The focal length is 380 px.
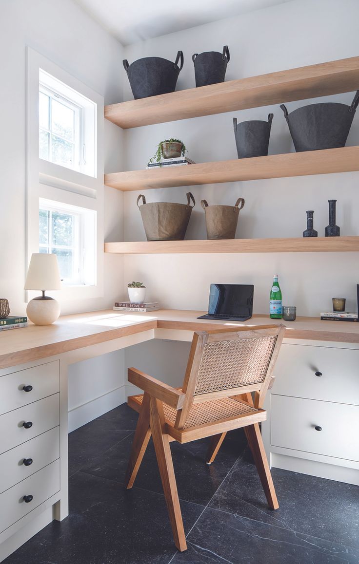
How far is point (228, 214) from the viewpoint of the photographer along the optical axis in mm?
2416

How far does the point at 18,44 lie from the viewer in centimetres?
200

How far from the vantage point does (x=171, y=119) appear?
2.74 meters

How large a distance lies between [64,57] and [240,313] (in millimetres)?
1942

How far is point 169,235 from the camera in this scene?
2.59 m

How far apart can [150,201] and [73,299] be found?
99 cm

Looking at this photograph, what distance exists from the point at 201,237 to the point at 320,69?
123 centimetres

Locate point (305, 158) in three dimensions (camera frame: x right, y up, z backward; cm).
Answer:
(71, 70, -213)

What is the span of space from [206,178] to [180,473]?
1.78 meters

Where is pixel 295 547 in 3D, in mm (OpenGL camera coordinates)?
(433, -992, -1404)

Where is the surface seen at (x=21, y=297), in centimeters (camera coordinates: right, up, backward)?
(-86, -9, -205)

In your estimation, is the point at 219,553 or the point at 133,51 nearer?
the point at 219,553

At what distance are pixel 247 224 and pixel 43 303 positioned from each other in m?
1.42

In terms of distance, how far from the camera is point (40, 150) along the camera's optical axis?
232cm

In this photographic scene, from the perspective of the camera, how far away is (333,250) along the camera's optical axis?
213cm

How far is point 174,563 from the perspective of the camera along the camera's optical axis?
1319 millimetres

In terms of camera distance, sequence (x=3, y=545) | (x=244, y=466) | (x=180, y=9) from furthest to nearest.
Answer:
1. (x=180, y=9)
2. (x=244, y=466)
3. (x=3, y=545)

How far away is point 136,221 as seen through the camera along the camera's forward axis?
2949 millimetres

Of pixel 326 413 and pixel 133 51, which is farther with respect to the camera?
pixel 133 51

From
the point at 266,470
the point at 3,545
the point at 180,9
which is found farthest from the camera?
the point at 180,9

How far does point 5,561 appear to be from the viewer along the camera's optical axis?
1333 millimetres

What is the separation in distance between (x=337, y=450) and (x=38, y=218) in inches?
78.3

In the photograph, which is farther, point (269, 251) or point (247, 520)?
point (269, 251)
